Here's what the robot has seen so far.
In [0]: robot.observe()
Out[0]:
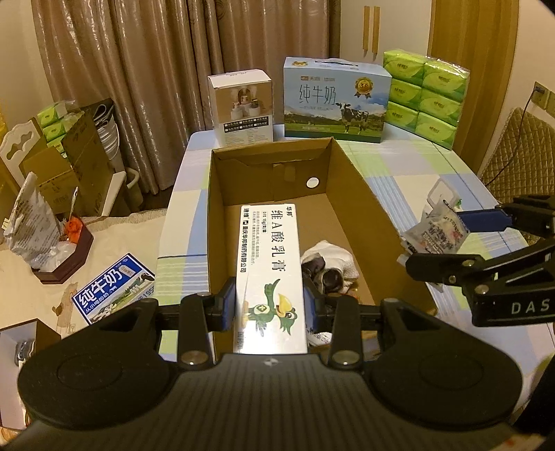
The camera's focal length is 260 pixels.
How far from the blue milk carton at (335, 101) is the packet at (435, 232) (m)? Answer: The blue milk carton at (335, 101) lies at a distance from the packet at (435, 232) of about 0.535 metres.
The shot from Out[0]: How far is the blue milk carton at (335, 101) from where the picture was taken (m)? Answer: From the lens, the blue milk carton at (335, 101) is about 0.590 metres away.
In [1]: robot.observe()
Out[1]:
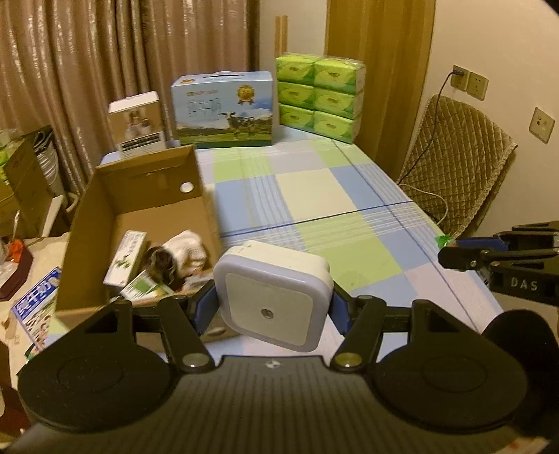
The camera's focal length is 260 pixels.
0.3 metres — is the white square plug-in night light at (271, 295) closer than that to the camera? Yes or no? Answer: yes
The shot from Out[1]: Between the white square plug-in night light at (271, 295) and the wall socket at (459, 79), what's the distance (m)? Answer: A string stretched from the white square plug-in night light at (271, 295) to the wall socket at (459, 79) would measure 1.078 metres.
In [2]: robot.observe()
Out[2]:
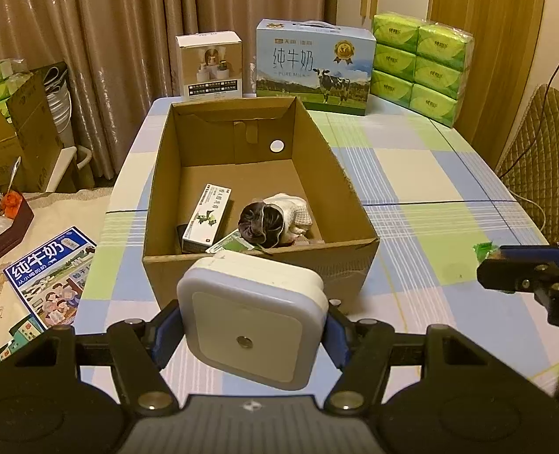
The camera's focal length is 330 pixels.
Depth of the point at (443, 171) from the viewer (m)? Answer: The distance from the camera to the point at (443, 171) is 0.617 metres.
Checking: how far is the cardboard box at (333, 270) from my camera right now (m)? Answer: The cardboard box at (333, 270) appears at a camera distance of 0.306 metres.
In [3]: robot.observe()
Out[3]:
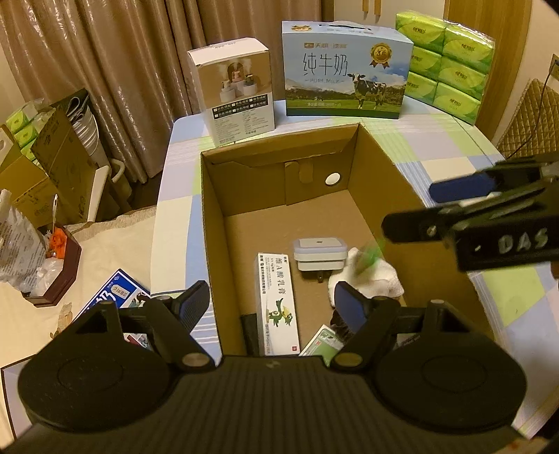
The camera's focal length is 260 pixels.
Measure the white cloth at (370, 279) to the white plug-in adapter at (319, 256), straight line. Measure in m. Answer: The segment joining the white cloth at (370, 279) and the white plug-in adapter at (319, 256) has a length of 0.065 metres.
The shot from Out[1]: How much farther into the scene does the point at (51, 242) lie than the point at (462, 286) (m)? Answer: Along the optical axis, the point at (51, 242) is offset behind the point at (462, 286) by 0.391 metres.
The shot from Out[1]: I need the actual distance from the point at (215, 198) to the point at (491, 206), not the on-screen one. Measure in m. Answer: Measured in 3D, the distance from the point at (215, 198) to the point at (491, 206) is 0.951 metres.
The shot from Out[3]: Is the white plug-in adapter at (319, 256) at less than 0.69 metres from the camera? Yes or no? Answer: yes
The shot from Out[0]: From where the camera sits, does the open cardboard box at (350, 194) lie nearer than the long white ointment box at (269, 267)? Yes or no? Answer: no
